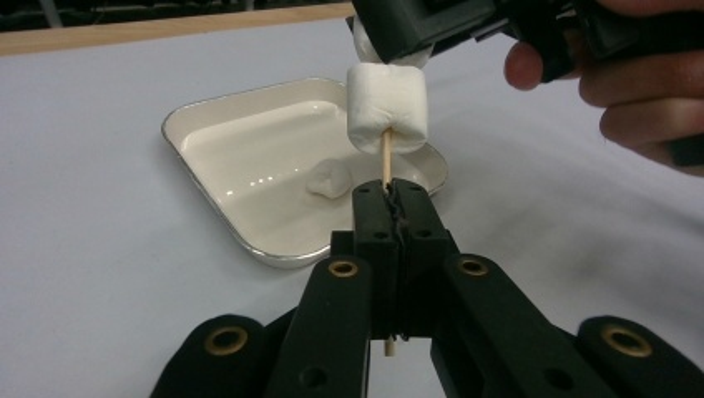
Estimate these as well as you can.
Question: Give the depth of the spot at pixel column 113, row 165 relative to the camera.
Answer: Estimated at 22.3 centimeters.

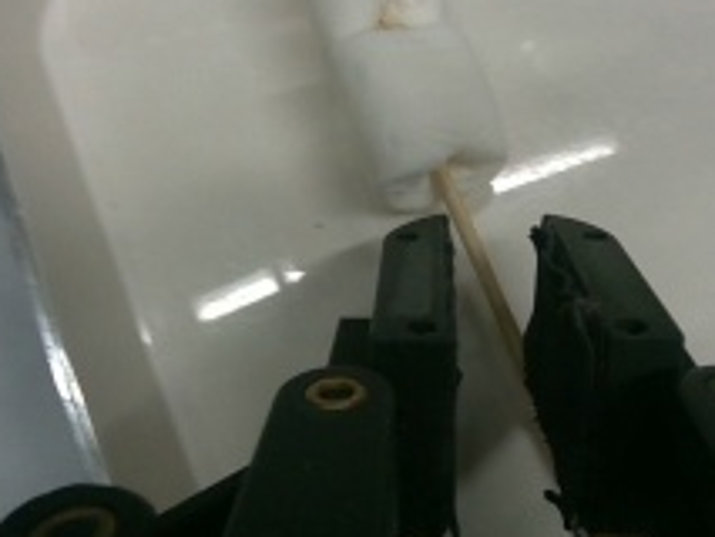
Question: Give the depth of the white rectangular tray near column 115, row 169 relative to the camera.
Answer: Estimated at 12.5 centimeters.

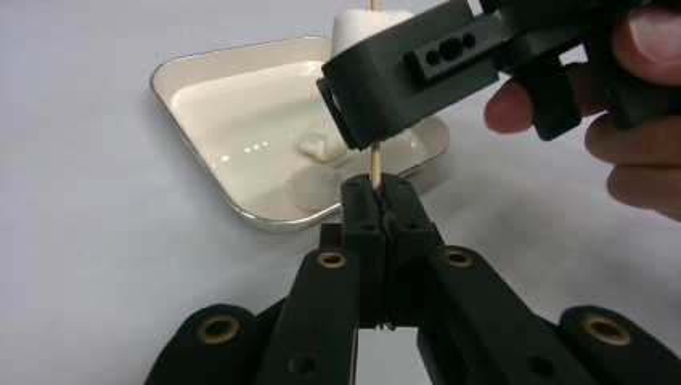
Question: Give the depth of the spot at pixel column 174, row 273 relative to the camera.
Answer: Estimated at 15.4 centimeters.

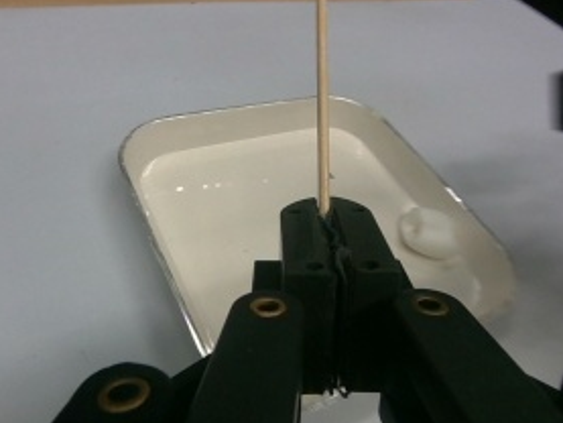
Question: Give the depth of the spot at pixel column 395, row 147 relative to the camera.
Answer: Estimated at 25.1 centimeters.

